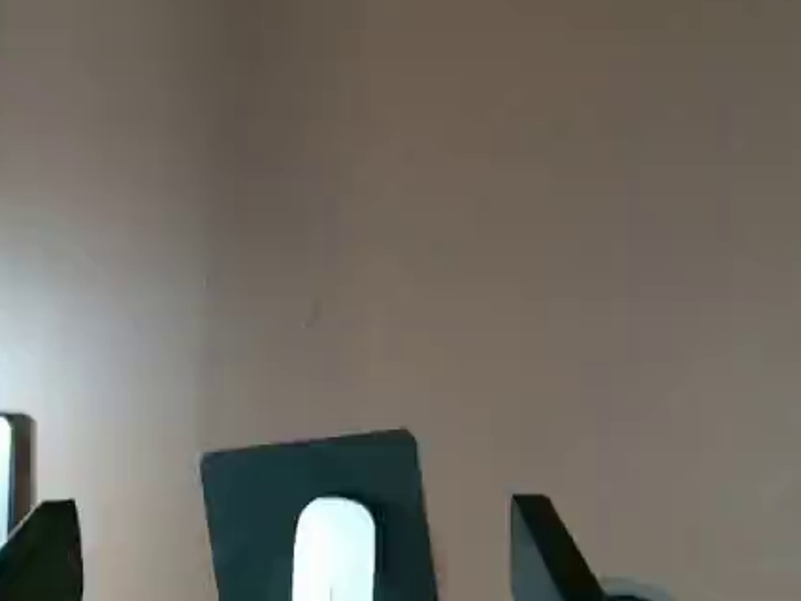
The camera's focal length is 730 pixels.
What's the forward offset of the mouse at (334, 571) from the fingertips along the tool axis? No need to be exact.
Approximately 0.34 m.
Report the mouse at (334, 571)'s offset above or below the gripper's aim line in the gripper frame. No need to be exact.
Down 0.22 m.
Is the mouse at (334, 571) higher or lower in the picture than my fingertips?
Lower.
